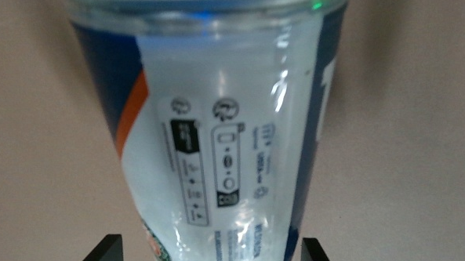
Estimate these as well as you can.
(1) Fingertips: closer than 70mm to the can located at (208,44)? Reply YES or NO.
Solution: NO
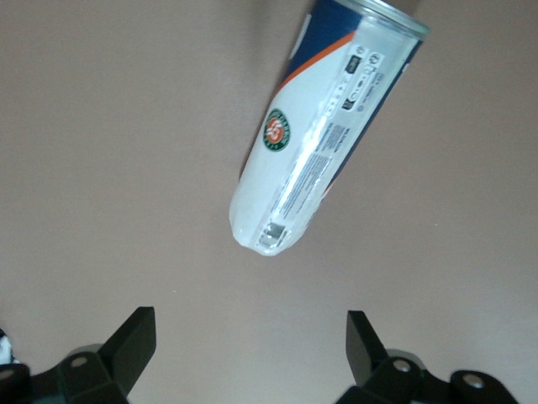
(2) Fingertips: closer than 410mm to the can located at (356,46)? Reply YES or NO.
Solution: YES
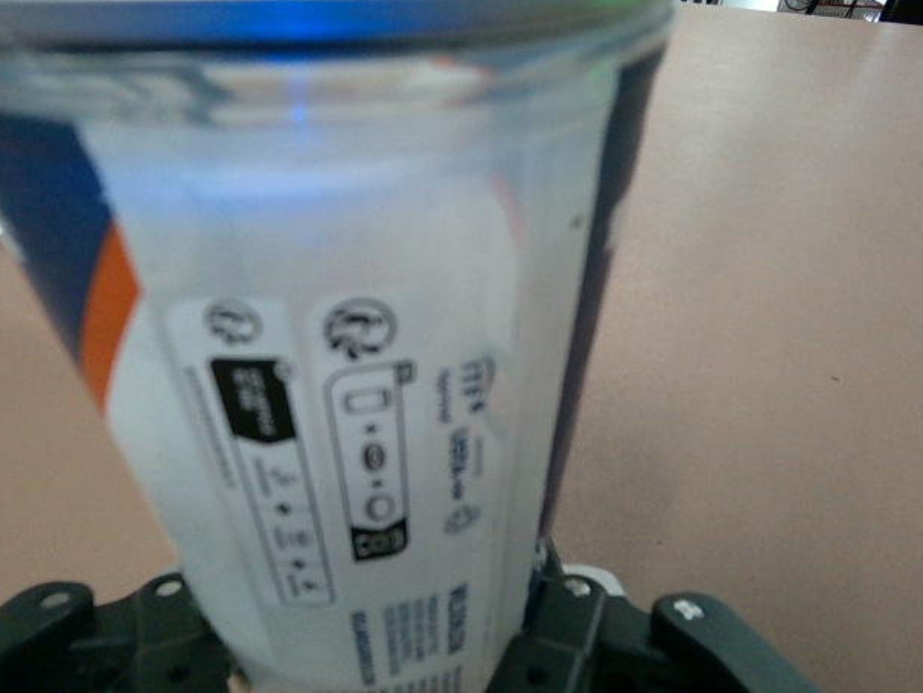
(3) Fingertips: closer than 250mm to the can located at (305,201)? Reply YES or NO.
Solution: YES
